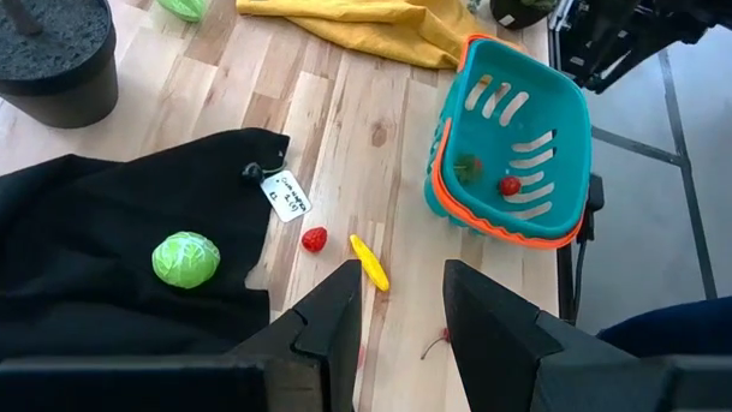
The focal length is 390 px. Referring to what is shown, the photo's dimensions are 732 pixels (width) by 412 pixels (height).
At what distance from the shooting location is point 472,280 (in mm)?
90

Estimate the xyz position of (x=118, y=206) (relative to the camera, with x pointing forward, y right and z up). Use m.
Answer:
(0.350, -0.221, 0.000)

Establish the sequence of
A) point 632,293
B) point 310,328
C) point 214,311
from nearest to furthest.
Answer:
1. point 310,328
2. point 214,311
3. point 632,293

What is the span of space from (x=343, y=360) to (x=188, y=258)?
11.36 inches

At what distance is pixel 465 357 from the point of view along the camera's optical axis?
8.8 centimetres

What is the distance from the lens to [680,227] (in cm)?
178.9

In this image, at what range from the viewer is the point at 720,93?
7.532ft

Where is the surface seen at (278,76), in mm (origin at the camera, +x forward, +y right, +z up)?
(463, -103, 153)

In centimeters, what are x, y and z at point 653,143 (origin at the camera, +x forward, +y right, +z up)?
(195.3, 147.4, 32.1)

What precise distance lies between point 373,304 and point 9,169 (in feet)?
1.164

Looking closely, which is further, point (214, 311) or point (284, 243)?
point (284, 243)

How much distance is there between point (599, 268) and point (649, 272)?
0.278 meters

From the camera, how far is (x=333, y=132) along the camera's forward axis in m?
0.457

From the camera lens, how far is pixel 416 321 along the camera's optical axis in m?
0.405

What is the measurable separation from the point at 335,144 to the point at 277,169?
77 millimetres

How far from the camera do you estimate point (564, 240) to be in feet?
1.259

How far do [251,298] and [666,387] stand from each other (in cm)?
35.7

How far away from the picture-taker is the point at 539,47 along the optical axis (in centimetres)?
61.5

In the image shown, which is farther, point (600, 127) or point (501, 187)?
point (600, 127)

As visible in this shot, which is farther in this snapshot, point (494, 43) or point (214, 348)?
point (494, 43)

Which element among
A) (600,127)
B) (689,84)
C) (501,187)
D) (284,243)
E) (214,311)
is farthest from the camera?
(689,84)

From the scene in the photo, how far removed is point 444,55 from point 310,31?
18.0 cm

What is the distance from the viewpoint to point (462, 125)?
0.514 meters
